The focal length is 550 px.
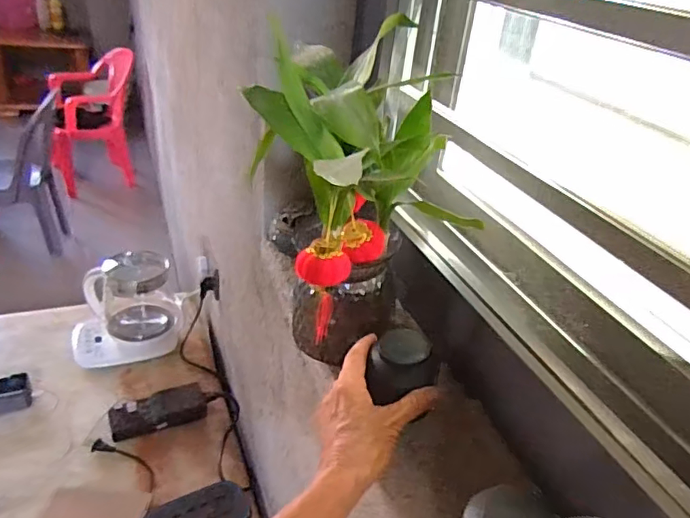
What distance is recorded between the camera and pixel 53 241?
2302mm

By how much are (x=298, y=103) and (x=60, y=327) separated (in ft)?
3.574

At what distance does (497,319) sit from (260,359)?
0.510 m

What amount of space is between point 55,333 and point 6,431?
0.959 ft

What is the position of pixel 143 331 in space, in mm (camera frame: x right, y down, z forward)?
(-433, 158, 1219)

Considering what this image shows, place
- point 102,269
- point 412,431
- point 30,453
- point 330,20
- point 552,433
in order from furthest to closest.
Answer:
point 102,269, point 30,453, point 330,20, point 412,431, point 552,433

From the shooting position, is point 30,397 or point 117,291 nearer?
point 30,397

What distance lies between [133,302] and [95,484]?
0.411 metres

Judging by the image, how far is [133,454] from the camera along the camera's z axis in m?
0.997

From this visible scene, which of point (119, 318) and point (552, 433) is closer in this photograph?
point (552, 433)

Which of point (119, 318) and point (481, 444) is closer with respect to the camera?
point (481, 444)

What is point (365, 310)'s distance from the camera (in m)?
0.535

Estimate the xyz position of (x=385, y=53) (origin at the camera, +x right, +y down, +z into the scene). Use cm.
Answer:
(4.3, -21.1, 56.0)

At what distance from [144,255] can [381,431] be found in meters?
0.875

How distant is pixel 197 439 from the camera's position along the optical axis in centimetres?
102.6

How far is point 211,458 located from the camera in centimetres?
99.6

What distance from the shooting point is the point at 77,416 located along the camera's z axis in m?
1.023

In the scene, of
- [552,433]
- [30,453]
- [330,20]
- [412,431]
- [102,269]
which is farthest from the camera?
[102,269]

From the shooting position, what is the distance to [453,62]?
57.8 cm

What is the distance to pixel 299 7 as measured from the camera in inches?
24.01

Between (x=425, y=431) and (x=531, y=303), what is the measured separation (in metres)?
0.145

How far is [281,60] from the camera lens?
408 millimetres

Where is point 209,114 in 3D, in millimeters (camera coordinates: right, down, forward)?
(-291, -315, 1222)
